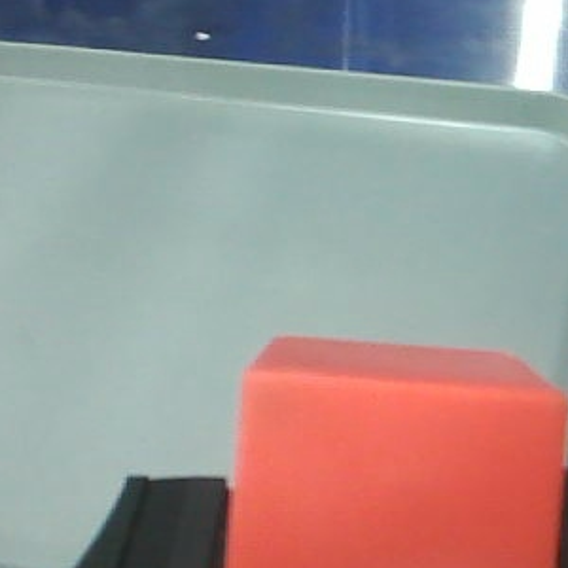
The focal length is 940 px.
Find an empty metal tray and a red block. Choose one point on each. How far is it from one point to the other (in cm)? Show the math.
Empty metal tray: pixel (59, 239), depth ≈ 38.4 cm
Red block: pixel (398, 523), depth ≈ 9.4 cm
Difference in the image plane ≈ 13.5 cm
Depth difference = 38.4 - 9.4 = 29.0 cm
Distance = sqrt(difference in the image plane^2 + depth difference^2) = sqrt(13.5^2 + 29.0^2) = 32.0 cm
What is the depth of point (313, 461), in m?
0.093
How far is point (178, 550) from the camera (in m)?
0.096
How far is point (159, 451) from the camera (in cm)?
32.0
